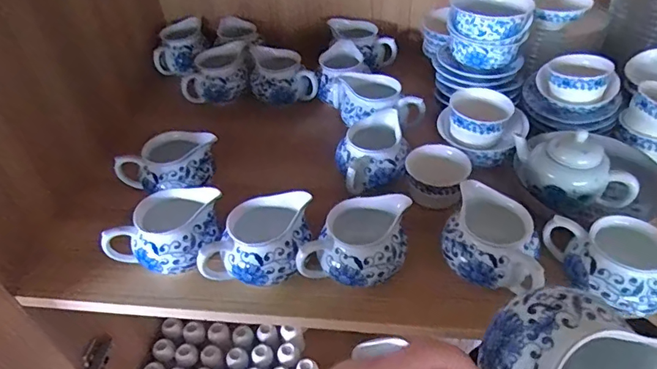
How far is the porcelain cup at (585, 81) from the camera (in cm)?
52.7
